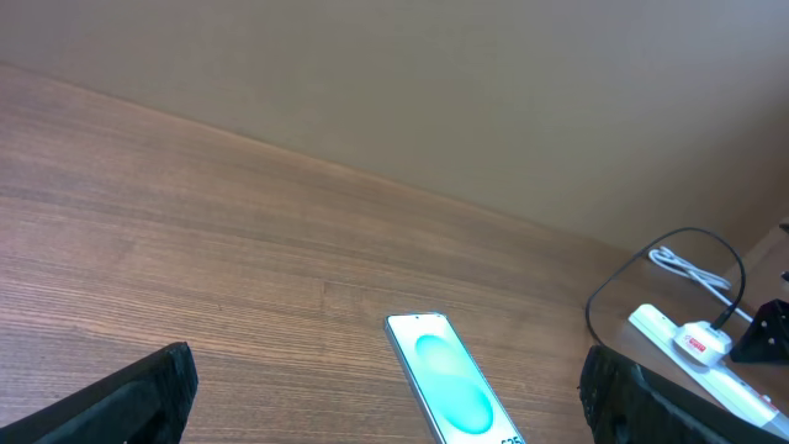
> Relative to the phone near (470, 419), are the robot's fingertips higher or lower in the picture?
Higher
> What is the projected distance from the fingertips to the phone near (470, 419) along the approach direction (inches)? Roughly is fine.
5 inches
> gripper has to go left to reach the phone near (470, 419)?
Nope
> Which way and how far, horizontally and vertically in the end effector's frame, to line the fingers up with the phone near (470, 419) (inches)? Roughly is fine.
Right: 2 inches; down: 8 inches
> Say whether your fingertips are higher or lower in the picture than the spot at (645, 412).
Higher
